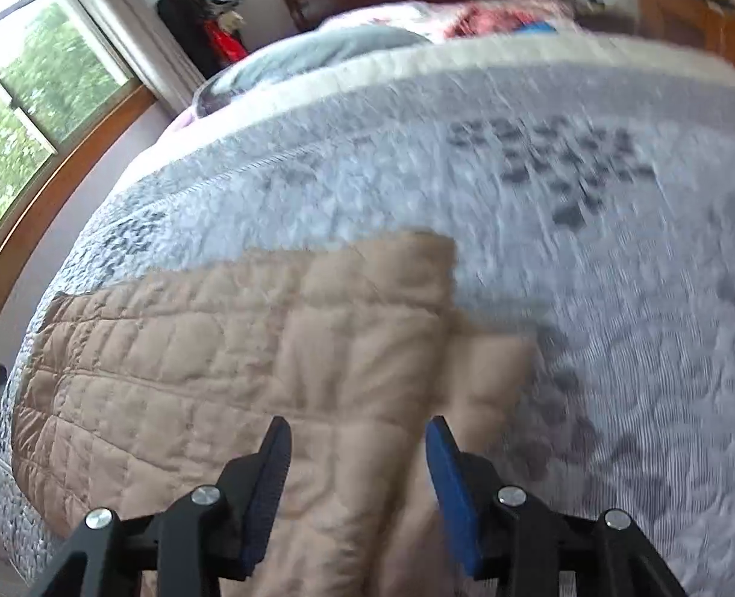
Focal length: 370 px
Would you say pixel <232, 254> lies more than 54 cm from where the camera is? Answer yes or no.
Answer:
no
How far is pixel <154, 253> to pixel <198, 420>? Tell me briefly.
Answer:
Around 31.2 cm.
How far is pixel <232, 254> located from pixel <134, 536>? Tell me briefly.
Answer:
Roughly 31.9 cm in a straight line.
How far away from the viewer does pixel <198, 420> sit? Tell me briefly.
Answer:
Roughly 20.5 cm.
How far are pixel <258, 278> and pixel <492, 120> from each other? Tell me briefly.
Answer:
I'd say 28.5 cm.
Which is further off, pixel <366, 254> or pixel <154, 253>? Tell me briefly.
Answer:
Pixel <154, 253> is further.
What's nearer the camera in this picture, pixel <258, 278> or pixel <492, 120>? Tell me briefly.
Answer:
Pixel <258, 278> is closer.
